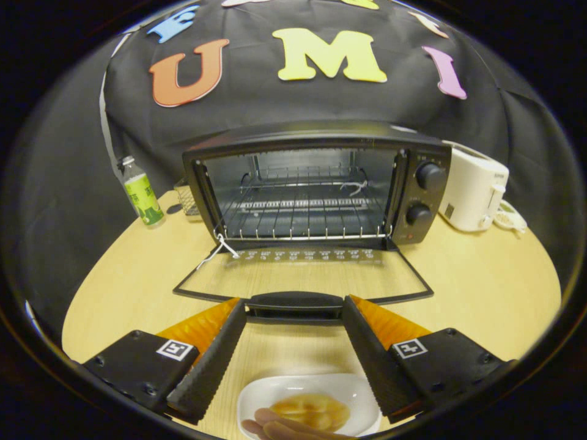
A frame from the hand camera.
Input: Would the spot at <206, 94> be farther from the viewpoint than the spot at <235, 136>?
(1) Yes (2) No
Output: (1)
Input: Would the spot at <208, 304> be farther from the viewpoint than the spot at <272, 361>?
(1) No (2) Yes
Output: (2)
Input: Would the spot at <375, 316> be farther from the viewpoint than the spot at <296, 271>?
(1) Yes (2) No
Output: (2)
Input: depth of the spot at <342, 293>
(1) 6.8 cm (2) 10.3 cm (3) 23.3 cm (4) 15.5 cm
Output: (3)
